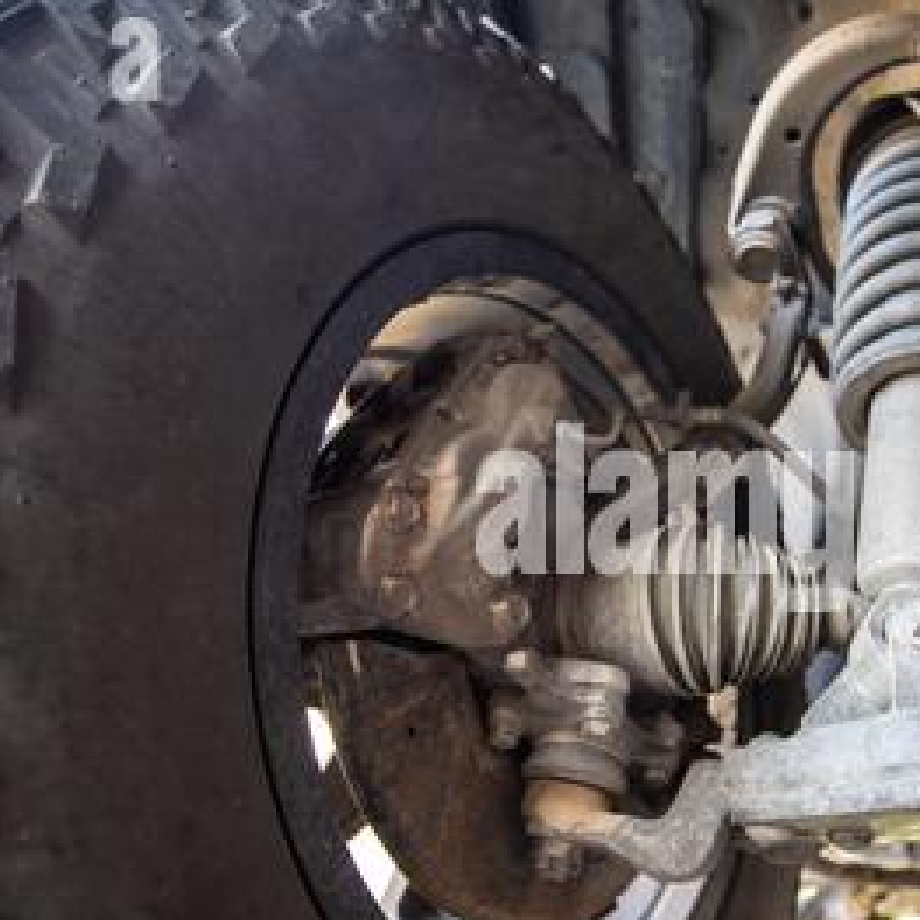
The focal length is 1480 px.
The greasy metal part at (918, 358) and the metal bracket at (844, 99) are 27.8 centimeters apart.
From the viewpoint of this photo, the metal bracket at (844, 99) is 120.6 centimeters away.
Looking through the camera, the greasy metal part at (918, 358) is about 105.6 centimeters away.
